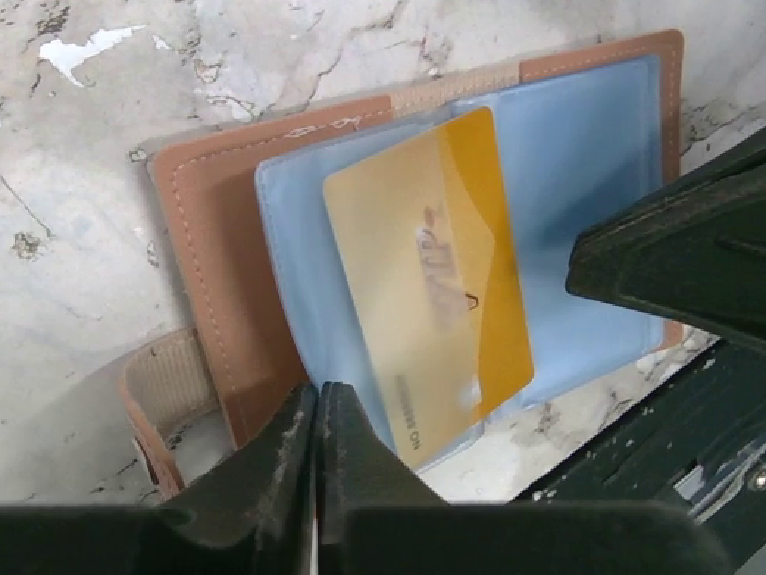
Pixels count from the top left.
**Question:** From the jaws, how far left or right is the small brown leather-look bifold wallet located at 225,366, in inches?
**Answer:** It comes to 0.9 inches to the left.

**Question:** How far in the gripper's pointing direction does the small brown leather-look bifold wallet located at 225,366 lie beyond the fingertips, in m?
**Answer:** Approx. 0.008 metres.

